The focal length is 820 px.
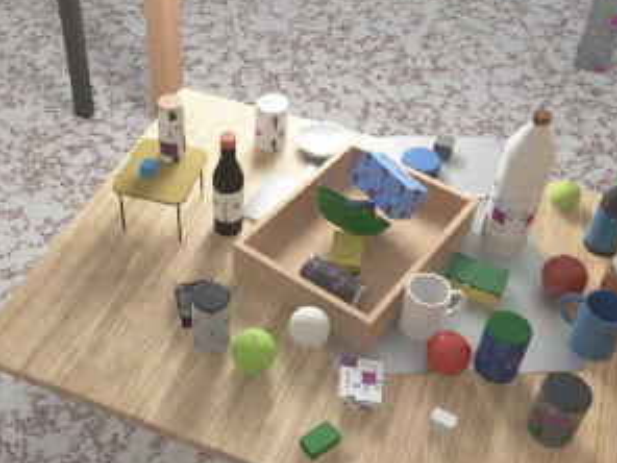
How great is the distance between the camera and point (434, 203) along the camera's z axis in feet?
5.564

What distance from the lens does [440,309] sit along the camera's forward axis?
142.3cm

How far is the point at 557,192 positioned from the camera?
1.719 meters

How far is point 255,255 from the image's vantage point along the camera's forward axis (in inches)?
58.72

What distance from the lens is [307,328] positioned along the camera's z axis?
140.0cm

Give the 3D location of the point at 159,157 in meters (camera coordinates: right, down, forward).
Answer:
(-0.297, -0.148, 1.606)

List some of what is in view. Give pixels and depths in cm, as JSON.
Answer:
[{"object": "mug", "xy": [422, 315], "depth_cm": 143.0}, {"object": "sponge", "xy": [347, 251], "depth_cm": 157.4}, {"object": "bottle", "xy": [613, 217], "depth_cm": 159.0}, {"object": "can", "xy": [503, 347], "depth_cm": 135.3}]

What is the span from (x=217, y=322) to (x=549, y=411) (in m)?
0.532

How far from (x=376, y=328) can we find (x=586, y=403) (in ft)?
1.145

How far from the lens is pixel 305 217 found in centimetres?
167.6

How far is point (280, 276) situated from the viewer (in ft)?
4.839

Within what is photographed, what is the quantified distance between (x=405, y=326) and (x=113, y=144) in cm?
171.6

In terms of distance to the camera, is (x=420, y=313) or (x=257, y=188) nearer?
(x=420, y=313)

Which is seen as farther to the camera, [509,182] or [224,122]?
[224,122]

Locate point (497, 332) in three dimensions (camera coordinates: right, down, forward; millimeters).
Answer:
(301, 162, 1360)

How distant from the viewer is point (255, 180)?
175.6 cm

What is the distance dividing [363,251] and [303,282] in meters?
0.210
